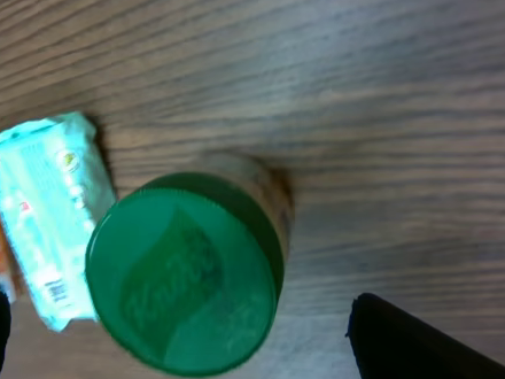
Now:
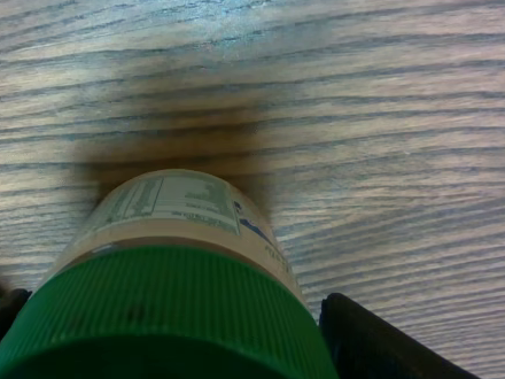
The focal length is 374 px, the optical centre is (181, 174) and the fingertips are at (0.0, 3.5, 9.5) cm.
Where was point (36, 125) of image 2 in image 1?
[176, 163]
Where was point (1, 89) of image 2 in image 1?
[158, 139]
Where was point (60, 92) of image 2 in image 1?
[194, 143]
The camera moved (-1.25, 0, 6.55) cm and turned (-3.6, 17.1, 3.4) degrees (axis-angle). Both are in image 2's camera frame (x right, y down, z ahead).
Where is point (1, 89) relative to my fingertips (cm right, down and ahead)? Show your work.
Match in image 1: (158, 139)
Lens distortion: small
Corrected for the turn = (158, 139) rotated by (3.6, -17.1, -3.4) degrees = (37, 117)
Disparity in x = 37 − 1 = 36 px
Pixels from centre = 37 − 181 = -144 px
Depth = (focal length × move right − pixels from centre × move ahead) ÷ disparity = (374 × (-1.25) − (-144) × 6.55) ÷ 36 = (-467.5 − (-943.2)) ÷ 36 = 475.7 ÷ 36 = 13.2 cm
Right of the camera = (x − centre x) × depth ÷ focal length = (1 − 181) × 13.2 ÷ 374 = -6.4 cm
Down from the camera = (y − centre y) × depth ÷ focal length = (89 − 174) × 13.2 ÷ 374 = -3.0 cm
From the fingertips = (right, down, depth) − fingertips = (-6.4, -3.0, 13.2) − (0.0, 3.5, 9.5) = (-6.4, -6.5, 3.7) cm
Between the fingers? no
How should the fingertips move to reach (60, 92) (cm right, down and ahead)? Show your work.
Match in image 1: (194, 143)
Lens distortion: small
Corrected for the turn = (194, 143) rotated by (3.6, -17.1, -3.4) degrees = (77, 120)
Disparity in y = 120 − 92 = 28 px
Pixels from centre = 120 − 174 = -54 px
Depth = (focal length × move down − pixels from centre × move ahead) ÷ disparity = (374 × 0 − (-54) × 6.55) ÷ 28 = (0 − (-353.7)) ÷ 28 = 353.7 ÷ 28 = 12.6 cm
Right of the camera = (x − centre x) × depth ÷ focal length = (60 − 181) × 12.6 ÷ 374 = -4.1 cm
Down from the camera = (y − centre y) × depth ÷ focal length = (92 − 174) × 12.6 ÷ 374 = -2.8 cm
From the fingertips = (right, down, depth) − fingertips = (-4.1, -2.8, 12.6) − (0.0, 3.5, 9.5) = (-4.1, -6.3, 3.1) cm
Between the fingers? no
